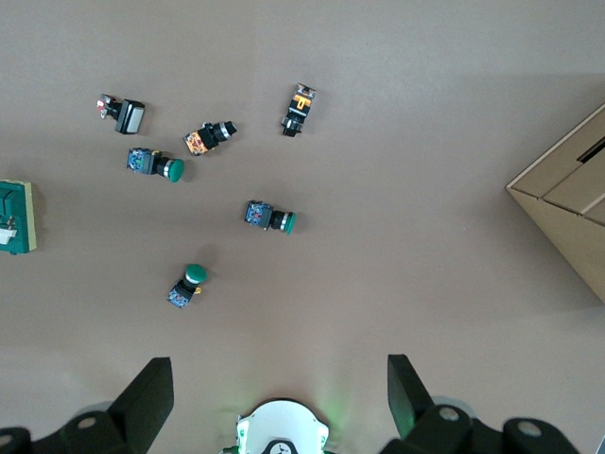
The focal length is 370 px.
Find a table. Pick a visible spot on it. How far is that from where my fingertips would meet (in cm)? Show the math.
Where the fingertips would meet: pixel (280, 361), depth ≈ 16.4 cm
Table: pixel (278, 378), depth ≈ 72.7 cm
Forward = object depth − fingertip depth = 72.7 − 16.4 = 56.3 cm
Right of the fingertips ≈ -4.2 cm
Down from the fingertips ≈ 24.0 cm
Total distance = √(forward² + right² + down²) = √(56.3² + (-4.2)² + 24.0²) = 61.3 cm
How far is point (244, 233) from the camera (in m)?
0.630
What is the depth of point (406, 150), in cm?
58.1
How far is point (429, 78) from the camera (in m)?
0.547
